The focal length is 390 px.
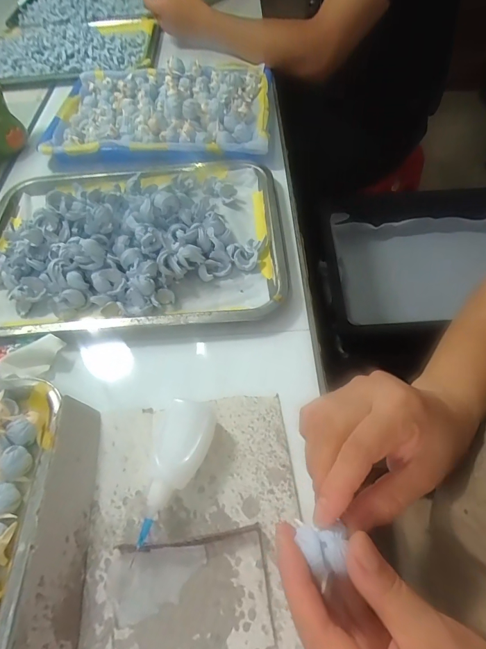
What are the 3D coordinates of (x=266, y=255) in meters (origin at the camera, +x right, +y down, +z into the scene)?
(0.026, -0.076, 0.430)

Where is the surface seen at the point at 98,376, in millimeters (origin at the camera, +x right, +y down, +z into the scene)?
(-140, 51, 378)

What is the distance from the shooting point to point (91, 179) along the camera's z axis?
509 millimetres

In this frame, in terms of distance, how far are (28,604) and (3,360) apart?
21.6cm

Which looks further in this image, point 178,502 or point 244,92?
point 244,92

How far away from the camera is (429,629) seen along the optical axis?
0.18 meters

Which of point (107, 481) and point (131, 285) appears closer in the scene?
point (107, 481)

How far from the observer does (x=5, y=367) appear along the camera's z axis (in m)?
0.37

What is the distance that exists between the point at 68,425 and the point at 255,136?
44.8cm

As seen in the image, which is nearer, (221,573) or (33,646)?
(33,646)

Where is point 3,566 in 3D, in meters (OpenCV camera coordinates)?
(-0.169, 0.170, 0.275)

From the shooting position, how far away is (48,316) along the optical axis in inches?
15.76

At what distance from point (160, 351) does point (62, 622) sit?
21.5cm

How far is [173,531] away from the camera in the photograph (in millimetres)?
285

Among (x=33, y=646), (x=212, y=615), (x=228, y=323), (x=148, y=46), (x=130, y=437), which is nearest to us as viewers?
(x=33, y=646)

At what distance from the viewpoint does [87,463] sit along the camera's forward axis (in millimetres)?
305

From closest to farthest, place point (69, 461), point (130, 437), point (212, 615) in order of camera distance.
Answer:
point (212, 615)
point (69, 461)
point (130, 437)

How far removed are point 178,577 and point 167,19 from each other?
88.1cm

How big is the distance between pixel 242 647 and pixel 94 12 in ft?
3.63

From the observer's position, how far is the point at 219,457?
0.32 meters

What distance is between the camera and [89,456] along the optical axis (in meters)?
0.31

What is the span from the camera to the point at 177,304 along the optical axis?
407 millimetres
